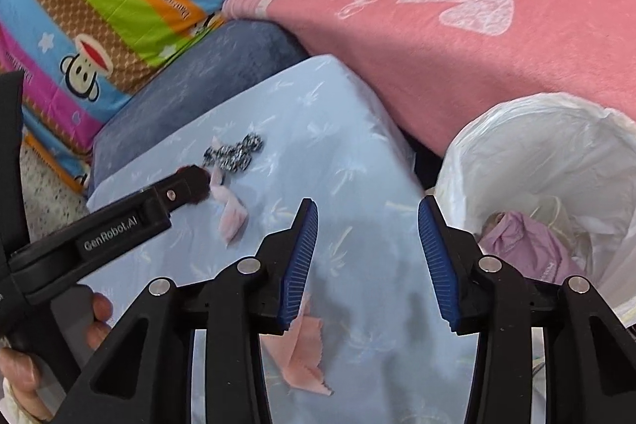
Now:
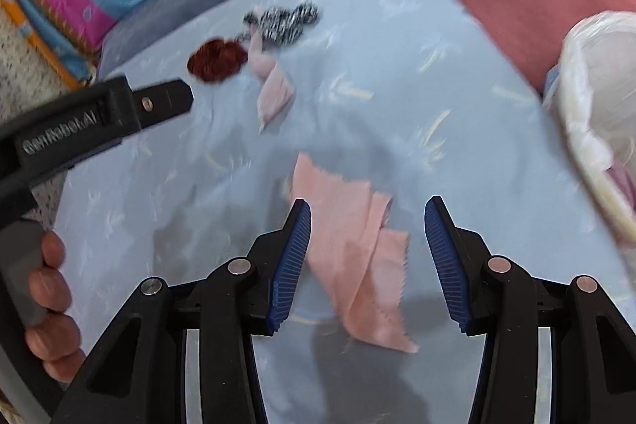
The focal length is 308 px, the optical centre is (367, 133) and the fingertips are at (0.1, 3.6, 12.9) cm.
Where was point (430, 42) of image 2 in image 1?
[342, 165]
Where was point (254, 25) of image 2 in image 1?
[212, 159]
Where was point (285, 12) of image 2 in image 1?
[233, 150]
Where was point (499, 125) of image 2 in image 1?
[388, 236]
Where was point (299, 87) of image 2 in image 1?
[250, 210]
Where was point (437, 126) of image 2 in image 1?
[342, 240]
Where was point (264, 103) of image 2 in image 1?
[224, 228]
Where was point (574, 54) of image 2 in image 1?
[452, 164]
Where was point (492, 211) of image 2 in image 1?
[380, 306]
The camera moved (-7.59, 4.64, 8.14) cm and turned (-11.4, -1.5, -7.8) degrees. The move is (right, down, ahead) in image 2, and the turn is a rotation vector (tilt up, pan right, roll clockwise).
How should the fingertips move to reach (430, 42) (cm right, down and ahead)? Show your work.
In image 1: (342, 165)
Lens distortion: small
Corrected for the turn = (342, 165) rotated by (11.4, 1.5, 7.8) degrees = (350, 101)
Shift in x = 350 − 430 = -80 px
Pixels from centre = 350 − 367 = -17 px
Depth = (focal length × move right − pixels from centre × move ahead) / shift = (308 × (-7.59) − (-17) × 8.14) / (-80) = (-2337.72 − (-138.38)) / (-80) = -2199.34 / (-80) = 27.5 cm
Right of the camera ≈ 5.8 cm
Down from the camera ≈ -8.6 cm
From the fingertips = (right, down, depth) − fingertips = (5.8, -8.6, 27.5) − (0.1, 3.6, 12.9) = (5.7, -12.2, 14.6) cm
If I closed now, would that point be between the fingertips? no
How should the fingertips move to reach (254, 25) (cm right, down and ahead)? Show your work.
In image 1: (212, 159)
Lens distortion: too large to triangulate
Depth ≈ 28.8 cm
Right of the camera ≈ -11.6 cm
Down from the camera ≈ -11.2 cm
From the fingertips = (right, down, depth) − fingertips = (-11.6, -11.2, 28.8) − (0.1, 3.6, 12.9) = (-11.7, -14.8, 15.9) cm
If I closed now, would that point be between the fingertips? no
